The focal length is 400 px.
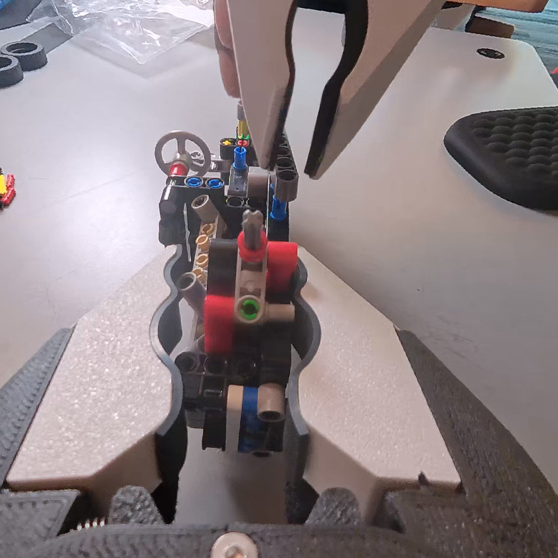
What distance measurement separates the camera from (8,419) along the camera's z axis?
6.6 cm

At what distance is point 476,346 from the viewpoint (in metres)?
0.23

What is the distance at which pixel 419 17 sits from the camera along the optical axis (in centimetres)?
11.2

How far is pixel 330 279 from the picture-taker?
0.378ft

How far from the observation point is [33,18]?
0.47m

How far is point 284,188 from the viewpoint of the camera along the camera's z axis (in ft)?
0.43

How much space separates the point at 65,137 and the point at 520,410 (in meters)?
0.37

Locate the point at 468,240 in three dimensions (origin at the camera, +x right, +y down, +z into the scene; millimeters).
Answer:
(130, -27, 298)

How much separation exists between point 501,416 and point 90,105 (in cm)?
40.1

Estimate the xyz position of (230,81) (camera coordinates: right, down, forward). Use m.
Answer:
(-0.022, -0.081, 0.165)

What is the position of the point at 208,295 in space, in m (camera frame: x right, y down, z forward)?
(-0.020, 0.005, 0.109)

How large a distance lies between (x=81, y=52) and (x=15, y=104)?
135 millimetres

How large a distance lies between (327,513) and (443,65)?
583mm

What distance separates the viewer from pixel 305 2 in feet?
2.13

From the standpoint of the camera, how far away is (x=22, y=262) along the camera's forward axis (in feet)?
0.75

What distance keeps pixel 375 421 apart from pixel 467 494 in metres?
0.02

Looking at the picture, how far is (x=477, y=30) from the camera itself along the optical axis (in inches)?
26.55
